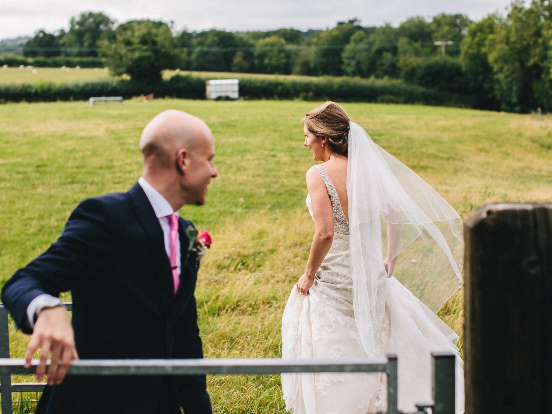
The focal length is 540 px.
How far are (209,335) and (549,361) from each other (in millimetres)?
4738

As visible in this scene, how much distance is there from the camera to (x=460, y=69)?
70586mm

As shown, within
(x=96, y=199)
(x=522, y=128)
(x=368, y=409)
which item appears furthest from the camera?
(x=522, y=128)

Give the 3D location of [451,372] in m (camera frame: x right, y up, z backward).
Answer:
(0.54, -0.51, -1.66)

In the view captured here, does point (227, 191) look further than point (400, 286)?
Yes

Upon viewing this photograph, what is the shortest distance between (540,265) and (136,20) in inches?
3126

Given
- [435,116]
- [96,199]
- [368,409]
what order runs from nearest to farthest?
[96,199] < [368,409] < [435,116]

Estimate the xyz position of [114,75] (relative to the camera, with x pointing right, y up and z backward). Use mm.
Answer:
(-17562, 14293, -58727)

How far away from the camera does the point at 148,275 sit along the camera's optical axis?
2.06m

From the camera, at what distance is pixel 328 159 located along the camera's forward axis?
4327 millimetres

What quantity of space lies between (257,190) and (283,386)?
11444 mm

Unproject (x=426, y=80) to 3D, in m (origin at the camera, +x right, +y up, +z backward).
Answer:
(19.02, 15.94, -68.65)

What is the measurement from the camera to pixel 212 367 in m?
1.55

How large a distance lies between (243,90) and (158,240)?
184 feet

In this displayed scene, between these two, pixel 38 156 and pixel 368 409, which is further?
pixel 38 156

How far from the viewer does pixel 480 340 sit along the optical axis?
1642 mm

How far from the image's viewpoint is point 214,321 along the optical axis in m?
6.50

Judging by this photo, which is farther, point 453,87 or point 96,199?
point 453,87

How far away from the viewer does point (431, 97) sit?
6222 centimetres

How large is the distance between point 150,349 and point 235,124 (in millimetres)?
26980

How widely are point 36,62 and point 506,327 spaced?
8382cm

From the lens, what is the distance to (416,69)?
229 ft

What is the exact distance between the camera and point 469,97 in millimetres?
69524
